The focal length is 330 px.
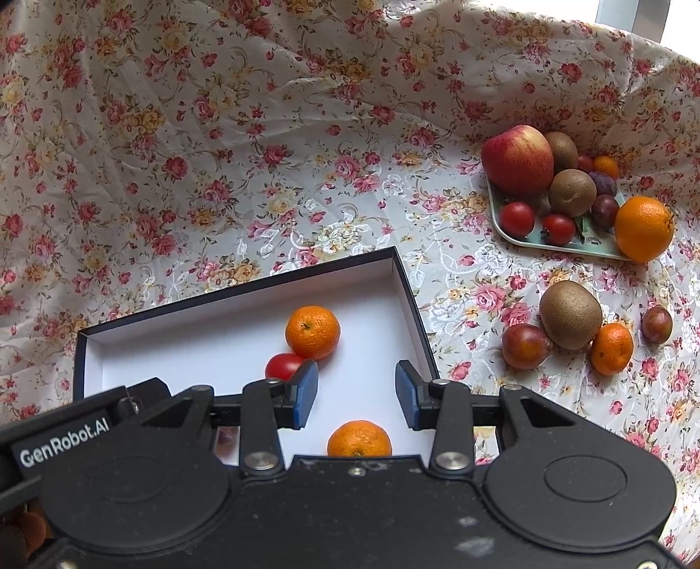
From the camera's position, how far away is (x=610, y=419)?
0.192 metres

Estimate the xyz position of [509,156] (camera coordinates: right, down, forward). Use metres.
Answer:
(0.135, -0.117, 0.256)

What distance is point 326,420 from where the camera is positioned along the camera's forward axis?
22.0 cm

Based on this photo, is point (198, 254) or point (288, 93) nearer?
point (288, 93)

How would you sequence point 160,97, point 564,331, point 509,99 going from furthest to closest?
1. point 509,99
2. point 160,97
3. point 564,331

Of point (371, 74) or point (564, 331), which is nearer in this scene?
point (564, 331)

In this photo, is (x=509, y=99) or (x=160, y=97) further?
(x=509, y=99)

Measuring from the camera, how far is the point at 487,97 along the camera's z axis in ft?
0.946

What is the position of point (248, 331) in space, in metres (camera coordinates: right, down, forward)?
(-0.092, 0.036, 0.258)

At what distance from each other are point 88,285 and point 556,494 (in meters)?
0.425

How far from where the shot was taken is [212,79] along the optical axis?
0.247m

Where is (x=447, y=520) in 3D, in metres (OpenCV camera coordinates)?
(0.014, 0.038, 0.042)

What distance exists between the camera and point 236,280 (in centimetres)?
29.1

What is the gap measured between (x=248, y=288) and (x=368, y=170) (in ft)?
0.601

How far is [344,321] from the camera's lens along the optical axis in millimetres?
255

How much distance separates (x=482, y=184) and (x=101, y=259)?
429 mm

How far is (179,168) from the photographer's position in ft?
0.926

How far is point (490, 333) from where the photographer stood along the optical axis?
23.9cm

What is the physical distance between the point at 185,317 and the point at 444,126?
32.8 cm

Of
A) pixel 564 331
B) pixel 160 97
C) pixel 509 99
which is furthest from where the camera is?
pixel 509 99

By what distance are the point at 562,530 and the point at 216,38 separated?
376 millimetres

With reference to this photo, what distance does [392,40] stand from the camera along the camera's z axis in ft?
0.833

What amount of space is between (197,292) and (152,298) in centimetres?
6.0
